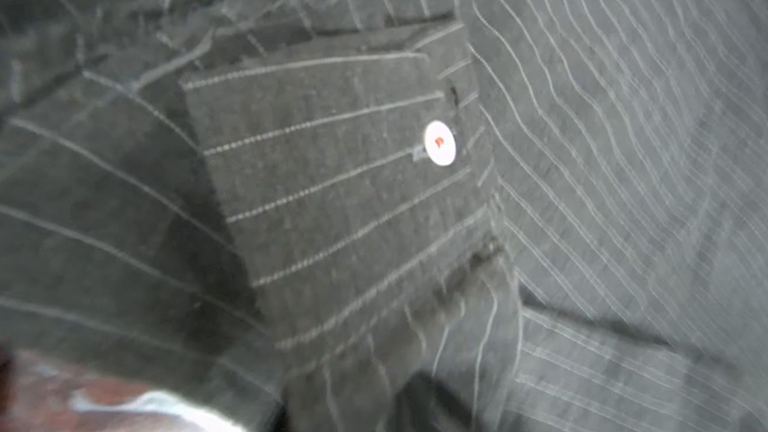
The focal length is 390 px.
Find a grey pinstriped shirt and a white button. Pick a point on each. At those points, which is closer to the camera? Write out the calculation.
Grey pinstriped shirt: at (120, 171), depth ≈ 6.7 cm
White button: at (439, 137), depth ≈ 10.8 cm
Comparison: 6.7 < 10.8
Closer: grey pinstriped shirt
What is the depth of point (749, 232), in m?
0.24
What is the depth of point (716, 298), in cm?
23.1
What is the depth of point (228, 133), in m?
0.07
